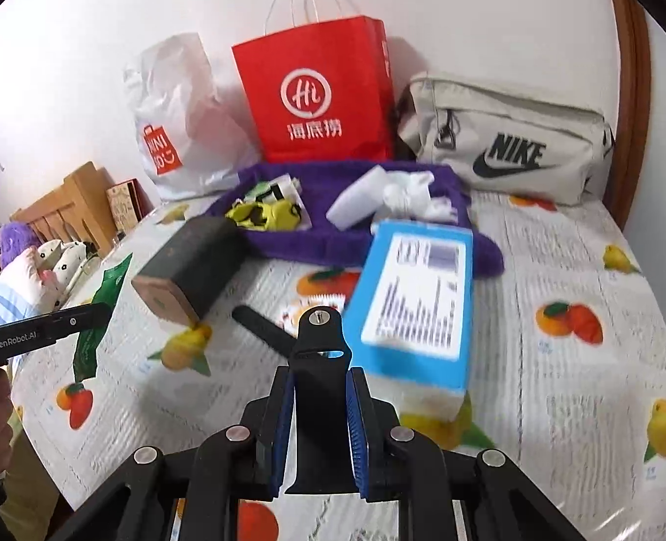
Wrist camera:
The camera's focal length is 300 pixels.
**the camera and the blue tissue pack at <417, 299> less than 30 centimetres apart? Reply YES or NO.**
YES

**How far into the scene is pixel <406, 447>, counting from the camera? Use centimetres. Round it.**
Around 7 centimetres.

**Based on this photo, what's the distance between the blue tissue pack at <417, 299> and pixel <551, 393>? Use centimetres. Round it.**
That's roughly 14 centimetres.

